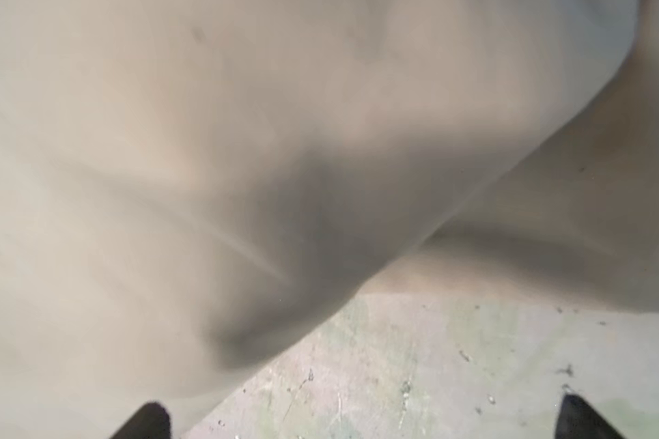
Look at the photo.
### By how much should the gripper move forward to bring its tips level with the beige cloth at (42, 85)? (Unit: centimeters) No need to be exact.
Measured along the approach axis, the fingertips are short of the beige cloth at (42, 85) by 2 cm.

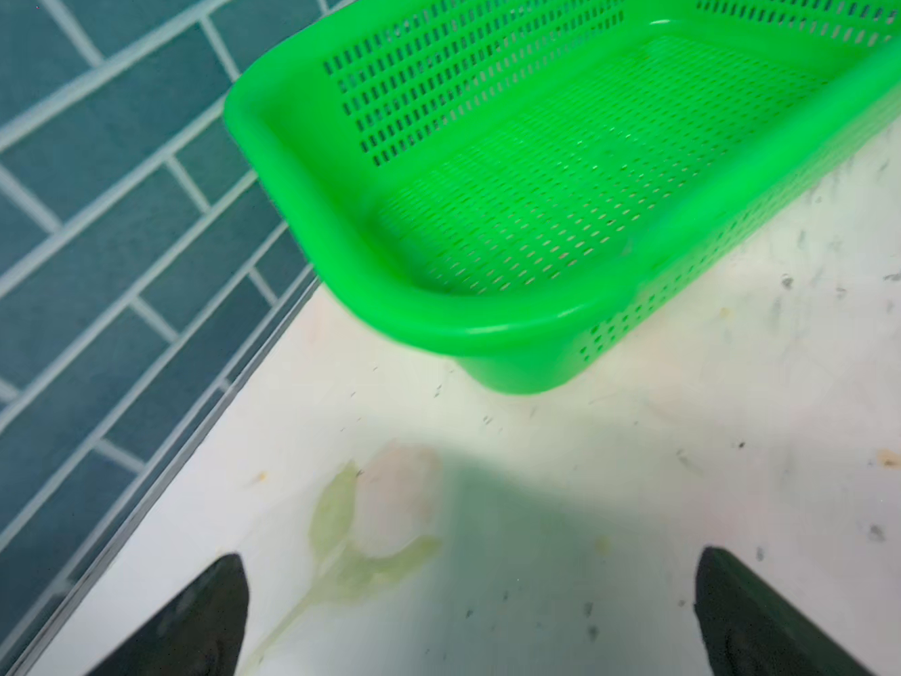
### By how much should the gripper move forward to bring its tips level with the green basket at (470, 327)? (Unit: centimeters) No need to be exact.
Measured along the approach axis, the fingertips are short of the green basket at (470, 327) by 4 cm.

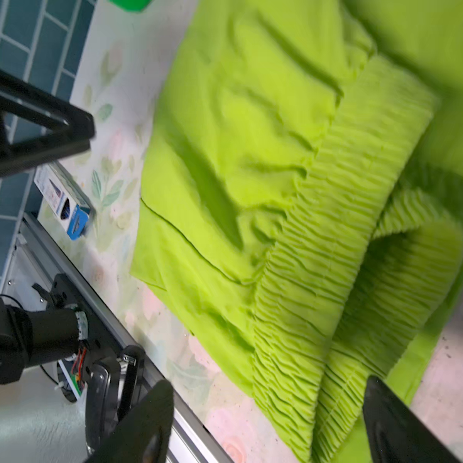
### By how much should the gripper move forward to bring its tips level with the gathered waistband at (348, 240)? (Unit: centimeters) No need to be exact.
Measured along the approach axis, the fingertips are short of the gathered waistband at (348, 240) by 5 cm.

